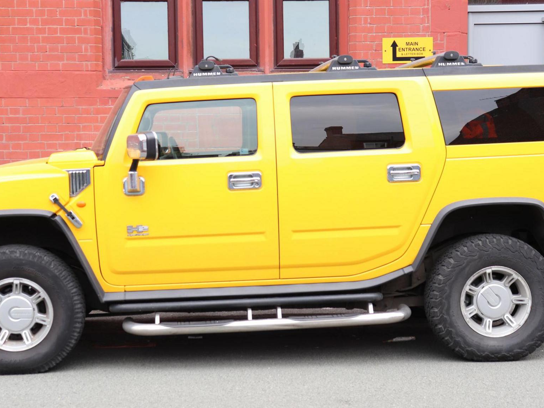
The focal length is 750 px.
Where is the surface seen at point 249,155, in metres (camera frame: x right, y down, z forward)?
(-0.16, -0.34, 5.22)

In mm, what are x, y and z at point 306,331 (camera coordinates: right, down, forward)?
(304, 1122, 6575)

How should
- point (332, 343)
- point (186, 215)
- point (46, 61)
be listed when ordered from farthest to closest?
point (46, 61) > point (332, 343) > point (186, 215)

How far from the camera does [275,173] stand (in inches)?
204

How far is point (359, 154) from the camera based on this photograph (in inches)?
206

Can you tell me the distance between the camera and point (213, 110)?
5.26m

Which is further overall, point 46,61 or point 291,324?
point 46,61

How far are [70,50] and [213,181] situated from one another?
4.31m

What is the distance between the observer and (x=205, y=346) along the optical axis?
19.9ft

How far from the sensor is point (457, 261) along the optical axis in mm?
5291

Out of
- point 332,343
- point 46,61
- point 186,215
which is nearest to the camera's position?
point 186,215

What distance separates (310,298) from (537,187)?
1784mm

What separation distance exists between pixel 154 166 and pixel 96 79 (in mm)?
3975

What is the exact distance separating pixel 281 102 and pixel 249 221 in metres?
0.88

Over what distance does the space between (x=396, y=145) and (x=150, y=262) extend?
192 cm

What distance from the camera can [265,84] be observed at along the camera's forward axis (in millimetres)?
5324

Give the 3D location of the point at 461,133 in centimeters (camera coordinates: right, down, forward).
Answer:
(134, -50, 530)

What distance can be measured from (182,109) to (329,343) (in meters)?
2.27

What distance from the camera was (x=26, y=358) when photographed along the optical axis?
513 centimetres

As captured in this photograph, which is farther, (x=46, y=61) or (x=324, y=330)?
(x=46, y=61)

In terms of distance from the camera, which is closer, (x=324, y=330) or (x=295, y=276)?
(x=295, y=276)

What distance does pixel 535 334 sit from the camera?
5.32 m

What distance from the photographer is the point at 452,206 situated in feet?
17.2
